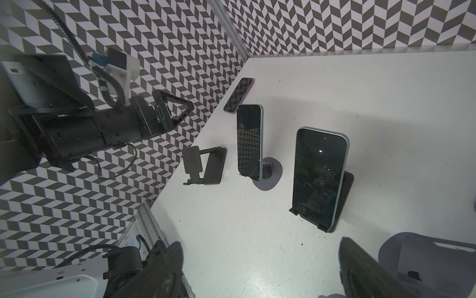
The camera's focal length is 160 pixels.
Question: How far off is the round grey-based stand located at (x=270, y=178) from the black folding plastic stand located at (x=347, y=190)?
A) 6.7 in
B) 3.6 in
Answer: A) 6.7 in

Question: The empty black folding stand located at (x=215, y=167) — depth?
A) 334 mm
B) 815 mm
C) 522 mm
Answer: C) 522 mm

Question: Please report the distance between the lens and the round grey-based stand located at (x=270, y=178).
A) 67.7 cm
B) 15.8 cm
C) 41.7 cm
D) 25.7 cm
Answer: C) 41.7 cm

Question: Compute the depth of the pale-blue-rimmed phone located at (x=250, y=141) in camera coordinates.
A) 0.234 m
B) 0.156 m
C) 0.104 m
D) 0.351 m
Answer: D) 0.351 m

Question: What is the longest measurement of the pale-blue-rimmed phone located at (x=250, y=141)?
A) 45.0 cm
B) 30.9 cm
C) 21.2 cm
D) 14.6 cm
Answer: D) 14.6 cm

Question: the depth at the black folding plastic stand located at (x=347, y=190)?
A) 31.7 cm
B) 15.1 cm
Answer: A) 31.7 cm

